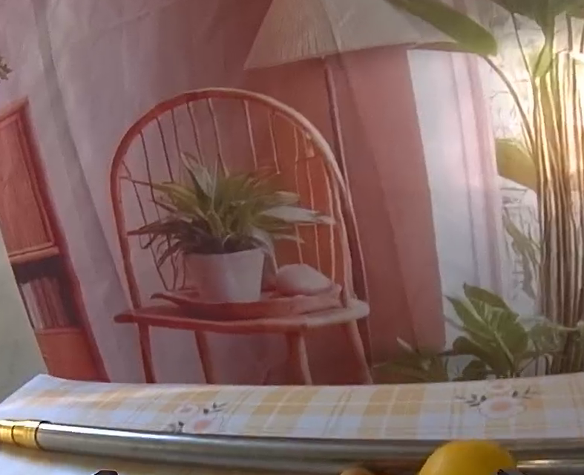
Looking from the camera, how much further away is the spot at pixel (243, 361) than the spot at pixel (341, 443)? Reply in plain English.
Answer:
Close to 0.535 meters.
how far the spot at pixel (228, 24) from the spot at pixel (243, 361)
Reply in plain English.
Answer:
They're about 0.534 meters apart.
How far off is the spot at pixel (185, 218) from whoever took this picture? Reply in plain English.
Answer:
Roughly 0.867 meters.
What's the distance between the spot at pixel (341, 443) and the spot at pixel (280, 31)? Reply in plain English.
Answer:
~0.554 meters
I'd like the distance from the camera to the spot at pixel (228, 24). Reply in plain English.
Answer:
Around 0.744 meters.
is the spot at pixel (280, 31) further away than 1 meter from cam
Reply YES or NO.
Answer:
NO
